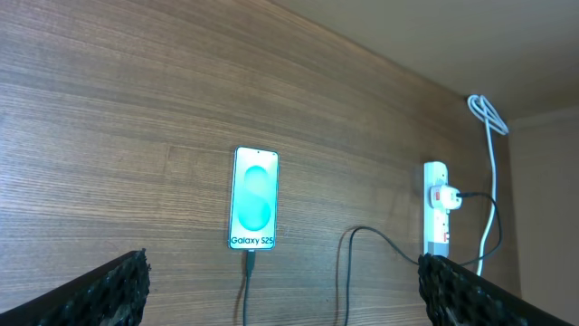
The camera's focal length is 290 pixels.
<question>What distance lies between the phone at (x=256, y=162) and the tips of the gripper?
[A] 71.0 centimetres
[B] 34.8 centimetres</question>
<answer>B</answer>
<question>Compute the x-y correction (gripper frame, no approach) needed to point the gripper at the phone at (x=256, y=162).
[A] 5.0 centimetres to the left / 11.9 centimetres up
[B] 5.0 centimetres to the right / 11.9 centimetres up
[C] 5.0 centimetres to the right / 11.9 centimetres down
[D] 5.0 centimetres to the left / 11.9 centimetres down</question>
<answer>D</answer>
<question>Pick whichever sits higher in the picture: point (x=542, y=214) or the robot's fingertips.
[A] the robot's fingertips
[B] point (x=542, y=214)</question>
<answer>B</answer>
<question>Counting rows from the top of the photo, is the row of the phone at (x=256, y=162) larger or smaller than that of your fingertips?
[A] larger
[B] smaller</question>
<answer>B</answer>
